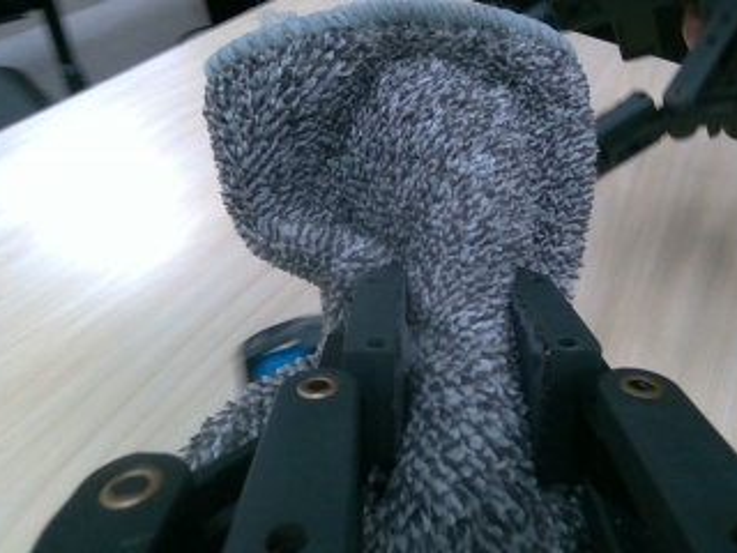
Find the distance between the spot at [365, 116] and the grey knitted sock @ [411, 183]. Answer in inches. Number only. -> 0.6
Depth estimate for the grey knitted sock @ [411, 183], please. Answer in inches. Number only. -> 3.7
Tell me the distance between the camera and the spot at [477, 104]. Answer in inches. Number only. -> 3.7
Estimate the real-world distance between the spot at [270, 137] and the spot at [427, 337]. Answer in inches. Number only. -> 1.8
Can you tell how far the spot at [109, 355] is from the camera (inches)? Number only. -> 9.5
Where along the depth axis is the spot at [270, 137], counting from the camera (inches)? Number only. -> 3.7
